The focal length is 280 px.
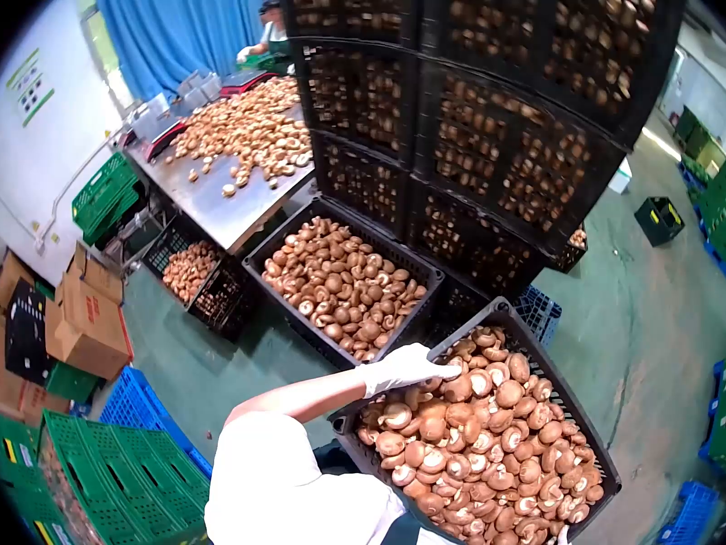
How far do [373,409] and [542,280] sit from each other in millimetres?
1531

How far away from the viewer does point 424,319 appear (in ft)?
3.52

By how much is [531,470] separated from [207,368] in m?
1.64

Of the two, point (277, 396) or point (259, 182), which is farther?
point (259, 182)

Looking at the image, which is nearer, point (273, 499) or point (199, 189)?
point (273, 499)

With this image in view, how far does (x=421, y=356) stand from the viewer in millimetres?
417

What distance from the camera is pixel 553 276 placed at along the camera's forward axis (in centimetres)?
147.8

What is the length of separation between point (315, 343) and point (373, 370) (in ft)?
3.12

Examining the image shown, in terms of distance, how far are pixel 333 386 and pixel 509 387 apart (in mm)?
306

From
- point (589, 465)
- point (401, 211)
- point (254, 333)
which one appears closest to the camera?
point (589, 465)

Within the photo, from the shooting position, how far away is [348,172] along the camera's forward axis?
2.653ft

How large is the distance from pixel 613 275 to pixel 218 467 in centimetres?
219.3

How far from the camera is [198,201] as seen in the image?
96.1 cm

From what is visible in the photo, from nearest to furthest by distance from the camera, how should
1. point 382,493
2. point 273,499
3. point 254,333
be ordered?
point 273,499, point 382,493, point 254,333

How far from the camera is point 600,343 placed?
1.19 m

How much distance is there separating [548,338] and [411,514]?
134.2 cm

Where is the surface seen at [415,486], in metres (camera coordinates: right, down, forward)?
(0.090, 0.388, 0.391)

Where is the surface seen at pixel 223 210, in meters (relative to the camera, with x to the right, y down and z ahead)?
(-0.506, -0.224, 0.904)

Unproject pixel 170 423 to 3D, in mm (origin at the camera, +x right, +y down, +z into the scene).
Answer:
(-1155, 876, 1176)

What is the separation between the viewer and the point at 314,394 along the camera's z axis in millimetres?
347

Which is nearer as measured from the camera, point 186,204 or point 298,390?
point 298,390

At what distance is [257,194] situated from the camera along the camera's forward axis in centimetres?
92.1

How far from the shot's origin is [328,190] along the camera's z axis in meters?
0.94
